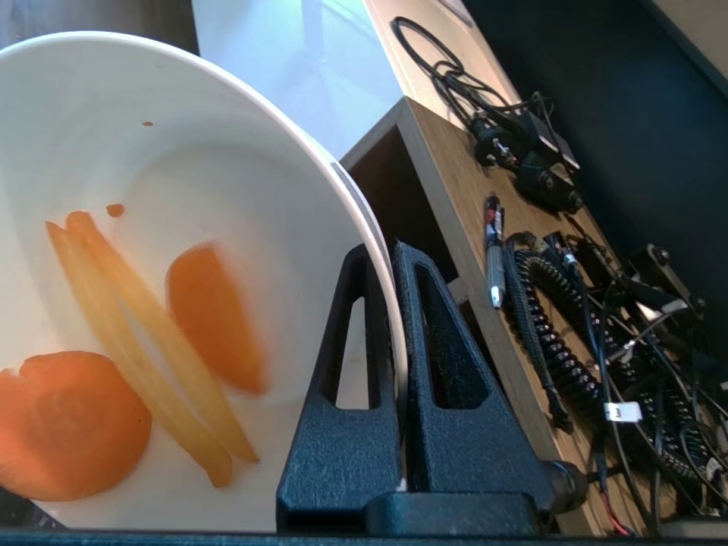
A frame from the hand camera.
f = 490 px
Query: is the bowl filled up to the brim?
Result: no, just a few pieces in it
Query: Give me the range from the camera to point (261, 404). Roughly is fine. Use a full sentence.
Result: The camera is separated from point (261, 404) by 148 millimeters.
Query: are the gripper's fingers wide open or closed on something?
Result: closed on the bowl's rim
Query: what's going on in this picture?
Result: a black gripper is holding the rim of a white bowl with a few orange and yellowish pieces that look like food in it, next to a wooden surface cluttered with black cables and a pen.
